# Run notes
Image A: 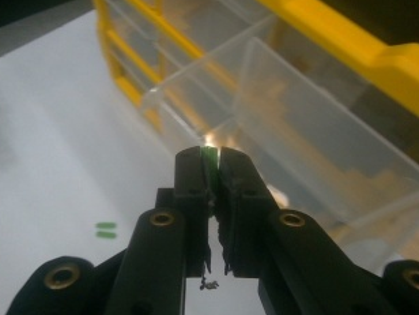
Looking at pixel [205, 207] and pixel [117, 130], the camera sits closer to pixel [205, 207].
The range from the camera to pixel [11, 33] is 125.1 centimeters.
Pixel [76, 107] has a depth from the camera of 47.5 centimeters.
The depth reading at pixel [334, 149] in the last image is 17.9 centimeters.
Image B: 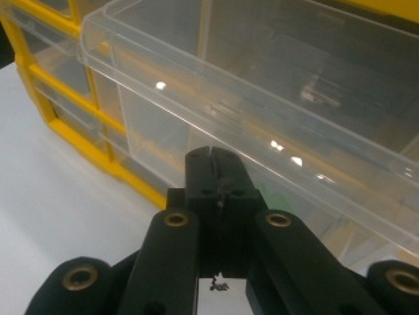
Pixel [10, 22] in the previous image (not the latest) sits 126.0 centimeters from the camera.
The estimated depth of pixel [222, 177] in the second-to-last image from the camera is 9.4 centimeters.
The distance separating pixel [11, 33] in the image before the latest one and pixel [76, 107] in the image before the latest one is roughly 113.6 centimeters.
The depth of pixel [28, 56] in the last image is 33.0 centimeters.
